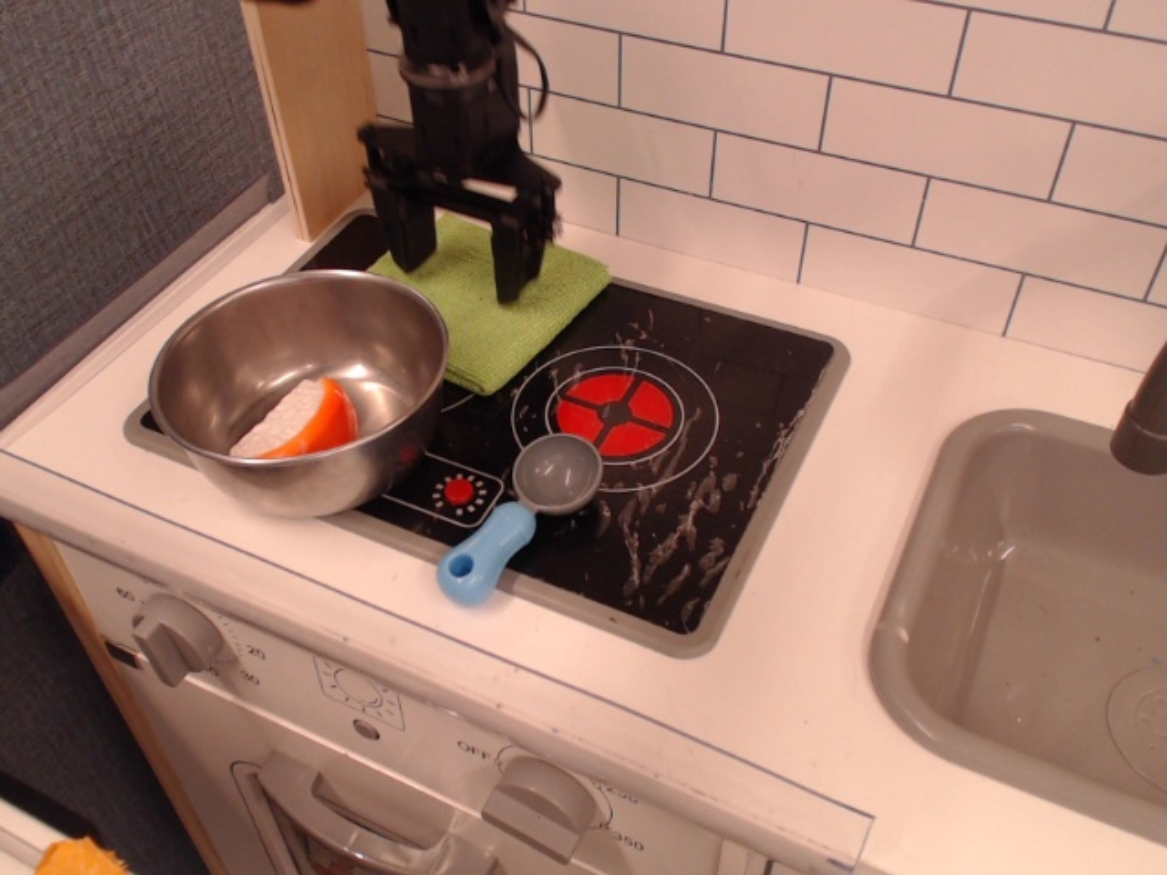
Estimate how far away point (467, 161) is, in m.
0.479
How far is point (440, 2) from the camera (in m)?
0.433
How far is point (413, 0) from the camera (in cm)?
43.5
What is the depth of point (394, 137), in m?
0.504
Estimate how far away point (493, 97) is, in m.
0.479
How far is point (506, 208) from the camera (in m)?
0.495
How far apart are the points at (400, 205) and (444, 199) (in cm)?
2.3
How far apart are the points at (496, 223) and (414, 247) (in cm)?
6.7
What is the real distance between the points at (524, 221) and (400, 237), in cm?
7.3
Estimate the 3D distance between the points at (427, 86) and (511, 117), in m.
0.058
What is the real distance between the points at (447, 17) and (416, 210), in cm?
11.4
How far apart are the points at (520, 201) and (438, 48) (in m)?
0.073
